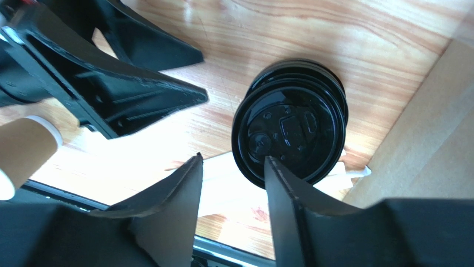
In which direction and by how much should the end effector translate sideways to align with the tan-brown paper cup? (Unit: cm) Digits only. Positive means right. -27.0
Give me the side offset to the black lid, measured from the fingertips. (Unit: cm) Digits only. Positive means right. 4.3
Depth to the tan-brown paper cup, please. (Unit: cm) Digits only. 31.4
